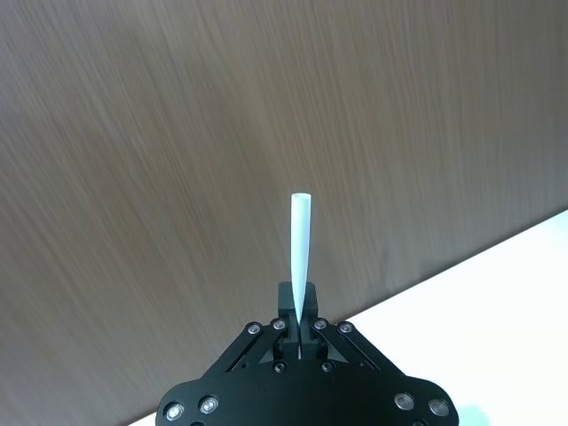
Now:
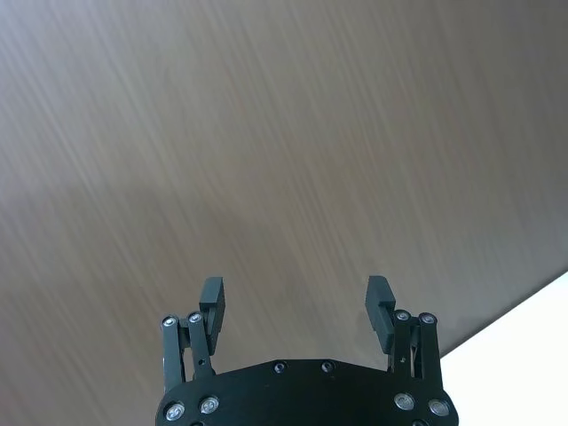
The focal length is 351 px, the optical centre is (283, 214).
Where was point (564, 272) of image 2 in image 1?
[567, 208]
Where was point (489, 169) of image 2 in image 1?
[517, 83]
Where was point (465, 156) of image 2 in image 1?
[494, 64]
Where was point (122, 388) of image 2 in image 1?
[88, 289]
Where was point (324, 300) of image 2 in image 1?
[318, 212]
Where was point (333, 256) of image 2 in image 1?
[332, 164]
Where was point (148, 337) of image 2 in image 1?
[118, 237]
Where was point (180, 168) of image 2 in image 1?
[158, 33]
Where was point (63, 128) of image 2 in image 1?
out of view
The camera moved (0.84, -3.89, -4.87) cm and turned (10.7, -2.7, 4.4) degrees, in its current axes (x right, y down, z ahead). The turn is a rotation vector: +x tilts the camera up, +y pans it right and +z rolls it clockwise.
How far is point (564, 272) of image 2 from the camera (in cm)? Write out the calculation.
Match in image 1: (567, 208)
Lens distortion: small
Without the rotation = (567, 208) rotated by (-10.7, 2.7, -4.4) degrees = (599, 251)
Parallax in x = 599 − 564 = 35 px
Pixels from centre = 599 − 283 = 316 px
Depth = (focal length × move right − pixels from centre × move ahead) ÷ parallax = (351 × 0.84 − 316 × (-4.87)) ÷ 35 = (294.84 − (-1538.92)) ÷ 35 = 1833.76 ÷ 35 = 52.4 cm
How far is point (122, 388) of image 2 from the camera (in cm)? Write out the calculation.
Match in image 1: (88, 289)
Lens distortion: small
Without the rotation = (88, 289) rotated by (-10.7, 2.7, -4.4) degrees = (107, 373)
Parallax in x = 107 − 122 = -15 px
Pixels from centre = 107 − 283 = -176 px
Depth = (focal length × move right − pixels from centre × move ahead) ÷ parallax = (351 × 0.84 − (-176) × (-4.87)) ÷ (-15) = (294.84 − 857.12) ÷ (-15) = -562.28 ÷ (-15) = 37.5 cm
